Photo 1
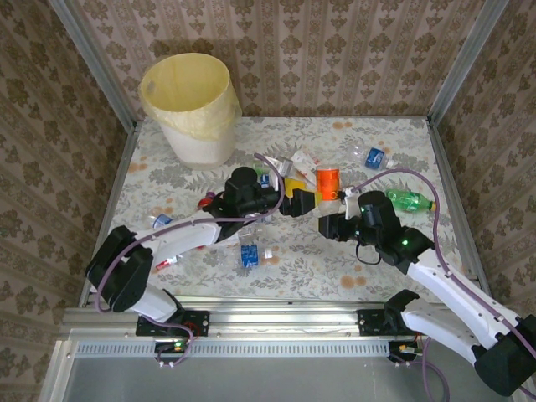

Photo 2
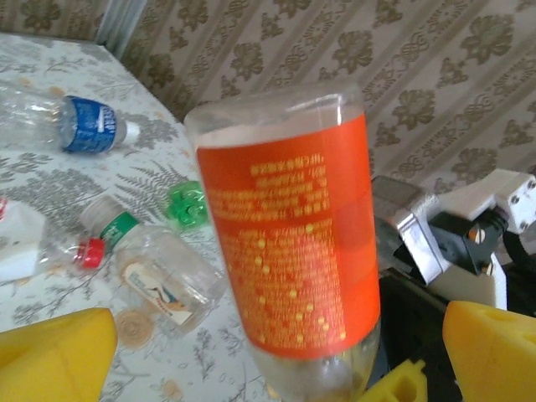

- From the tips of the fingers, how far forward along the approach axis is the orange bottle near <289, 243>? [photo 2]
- 10 millimeters
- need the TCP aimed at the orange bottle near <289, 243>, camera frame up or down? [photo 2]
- up
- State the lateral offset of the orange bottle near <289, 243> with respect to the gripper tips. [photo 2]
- right by 3 millimeters
